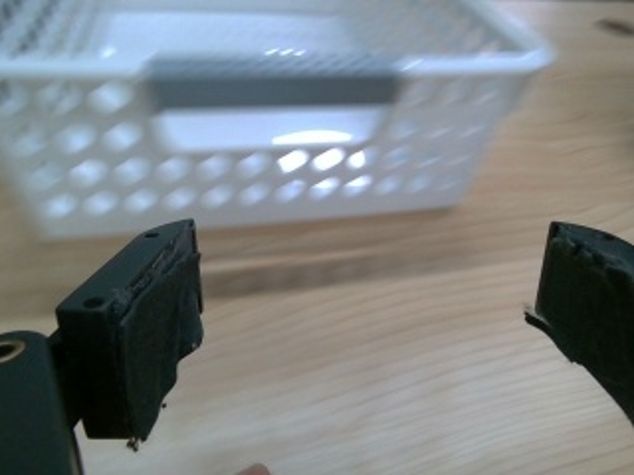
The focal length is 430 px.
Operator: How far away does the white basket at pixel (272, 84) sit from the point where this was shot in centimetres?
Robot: Approximately 13.3cm.
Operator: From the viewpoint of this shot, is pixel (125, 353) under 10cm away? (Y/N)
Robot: Y.
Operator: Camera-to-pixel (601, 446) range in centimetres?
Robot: Approximately 14.0cm.
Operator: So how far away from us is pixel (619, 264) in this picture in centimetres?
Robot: Approximately 7.5cm.
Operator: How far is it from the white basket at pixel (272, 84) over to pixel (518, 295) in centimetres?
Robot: Approximately 13.3cm.
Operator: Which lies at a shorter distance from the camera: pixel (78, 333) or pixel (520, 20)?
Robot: Pixel (78, 333).
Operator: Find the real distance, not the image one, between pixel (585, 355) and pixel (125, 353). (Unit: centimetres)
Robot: Approximately 8.4cm.
